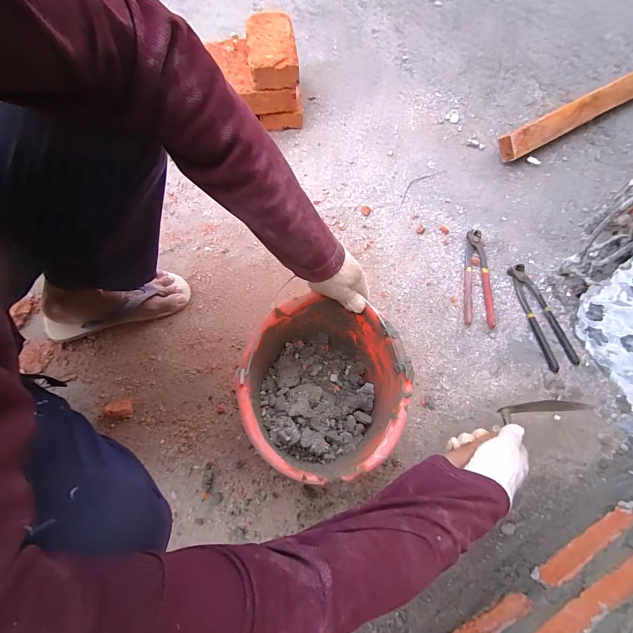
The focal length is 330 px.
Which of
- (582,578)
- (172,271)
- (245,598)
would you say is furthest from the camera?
(172,271)

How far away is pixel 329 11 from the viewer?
1029mm

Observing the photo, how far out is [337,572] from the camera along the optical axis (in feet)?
0.834

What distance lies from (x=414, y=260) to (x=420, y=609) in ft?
1.933

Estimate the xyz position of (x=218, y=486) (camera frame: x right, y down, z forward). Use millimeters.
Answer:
(-158, 272, 534)

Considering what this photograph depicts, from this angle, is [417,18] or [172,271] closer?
[172,271]

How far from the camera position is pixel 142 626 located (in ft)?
0.543

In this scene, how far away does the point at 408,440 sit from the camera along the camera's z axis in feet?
1.868

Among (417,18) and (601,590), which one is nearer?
(601,590)

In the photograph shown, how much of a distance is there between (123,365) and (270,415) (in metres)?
0.324

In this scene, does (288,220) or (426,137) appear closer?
(288,220)

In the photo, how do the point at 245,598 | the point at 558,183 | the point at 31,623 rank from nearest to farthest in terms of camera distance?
1. the point at 31,623
2. the point at 245,598
3. the point at 558,183

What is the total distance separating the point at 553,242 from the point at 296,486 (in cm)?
72.9

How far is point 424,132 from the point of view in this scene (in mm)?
861

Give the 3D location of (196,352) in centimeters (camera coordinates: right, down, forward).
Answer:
(-22.3, 6.6, 61.7)

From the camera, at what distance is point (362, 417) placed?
49.7 centimetres

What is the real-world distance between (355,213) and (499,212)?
33.1cm

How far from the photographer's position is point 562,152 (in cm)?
84.5

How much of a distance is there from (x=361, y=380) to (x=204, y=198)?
20.79 inches

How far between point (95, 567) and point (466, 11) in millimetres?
1526

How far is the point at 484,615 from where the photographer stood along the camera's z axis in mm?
420

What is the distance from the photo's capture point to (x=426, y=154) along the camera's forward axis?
0.827 m

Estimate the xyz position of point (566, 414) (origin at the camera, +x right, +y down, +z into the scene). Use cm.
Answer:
(44.5, 17.5, 59.3)
